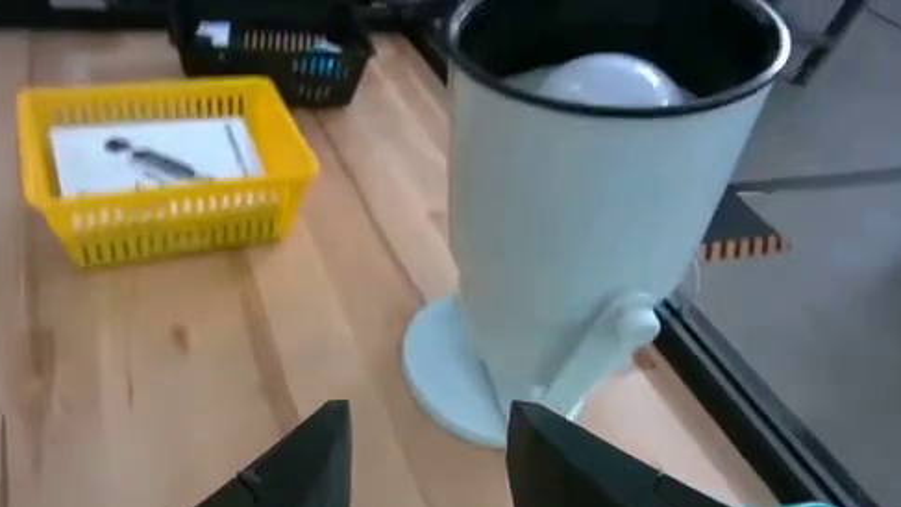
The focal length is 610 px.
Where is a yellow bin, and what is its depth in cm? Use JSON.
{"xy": [121, 228], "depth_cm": 32.3}
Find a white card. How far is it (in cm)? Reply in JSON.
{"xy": [124, 156], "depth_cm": 35.2}
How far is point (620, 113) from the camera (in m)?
0.167
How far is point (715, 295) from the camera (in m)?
1.892
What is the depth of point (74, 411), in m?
0.283
